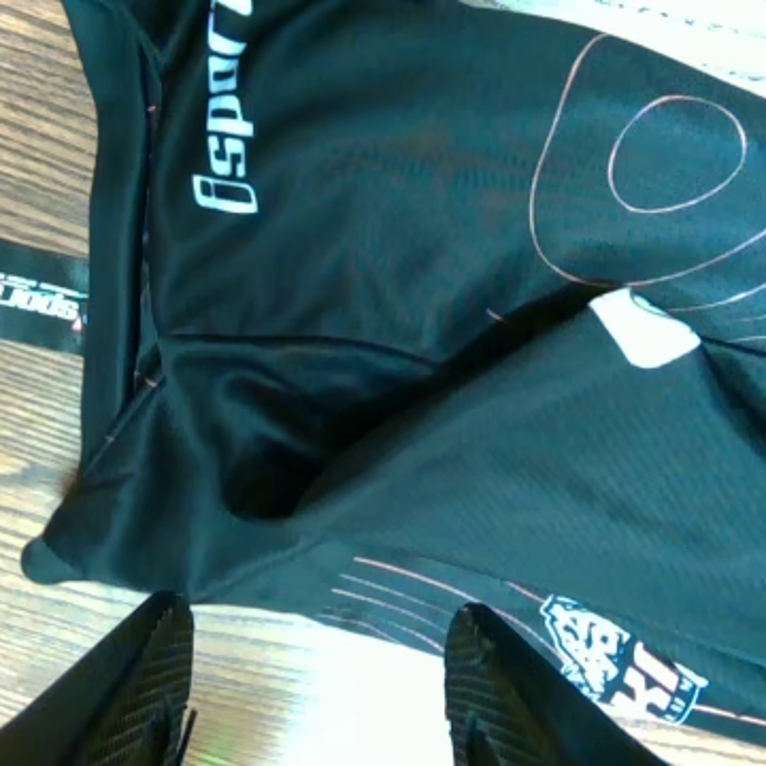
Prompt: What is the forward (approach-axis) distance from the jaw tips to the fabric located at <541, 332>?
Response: about 8.6 cm

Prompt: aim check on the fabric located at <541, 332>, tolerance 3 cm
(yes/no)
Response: no

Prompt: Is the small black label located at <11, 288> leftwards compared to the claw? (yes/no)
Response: yes

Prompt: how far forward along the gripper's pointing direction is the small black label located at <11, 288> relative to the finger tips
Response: about 11.2 cm

